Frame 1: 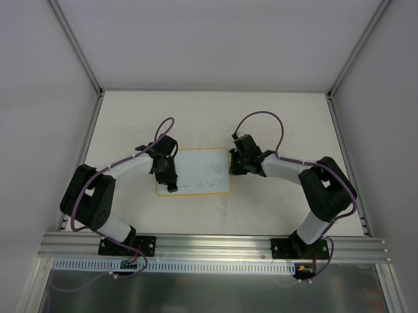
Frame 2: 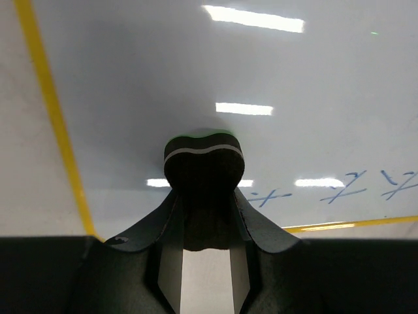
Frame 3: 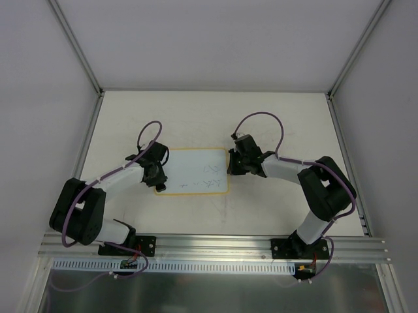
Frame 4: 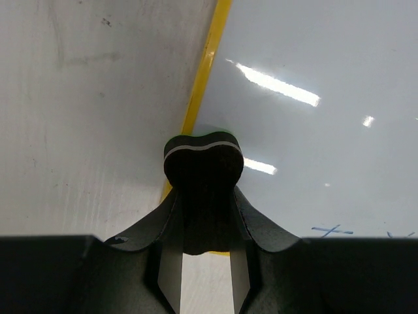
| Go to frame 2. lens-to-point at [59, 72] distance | 11 cm |
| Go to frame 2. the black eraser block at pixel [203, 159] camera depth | 13 cm |
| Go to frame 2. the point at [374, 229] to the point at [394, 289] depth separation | 18 cm |
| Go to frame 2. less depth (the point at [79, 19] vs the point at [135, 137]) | The point at [79, 19] |
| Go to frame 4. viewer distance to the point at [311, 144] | 15 cm |
